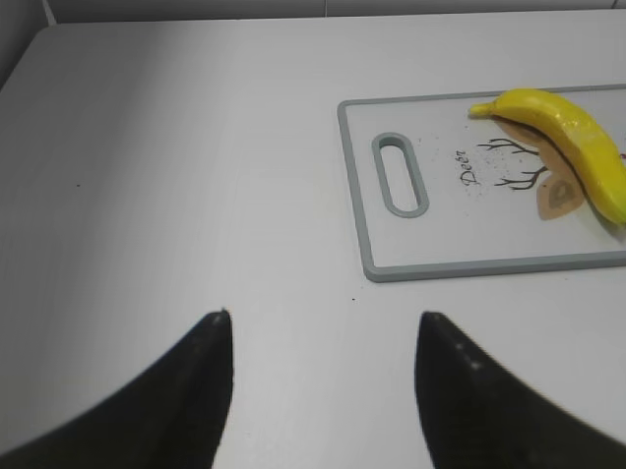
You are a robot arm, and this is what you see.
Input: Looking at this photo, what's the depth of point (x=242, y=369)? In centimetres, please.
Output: That's 35.0 cm.
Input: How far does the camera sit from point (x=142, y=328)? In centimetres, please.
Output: Approximately 37.0 cm.
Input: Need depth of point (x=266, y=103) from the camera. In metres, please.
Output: Approximately 0.533 m.
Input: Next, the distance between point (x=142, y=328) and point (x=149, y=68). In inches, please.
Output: Estimated: 13.7 in.
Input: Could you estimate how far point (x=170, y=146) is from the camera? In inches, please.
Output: Depth: 19.4 in.
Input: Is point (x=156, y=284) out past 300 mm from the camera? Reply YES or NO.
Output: YES.
